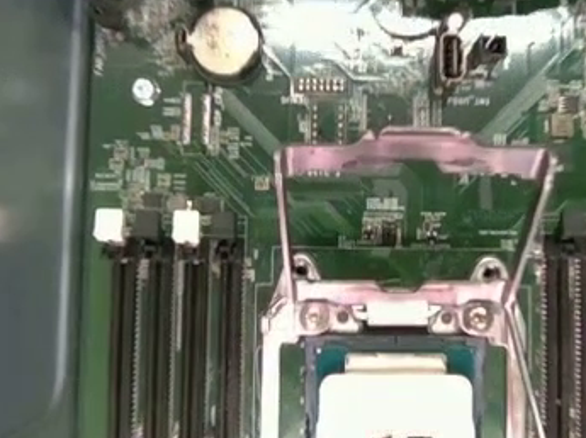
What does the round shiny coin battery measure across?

Around 2.2 cm across.

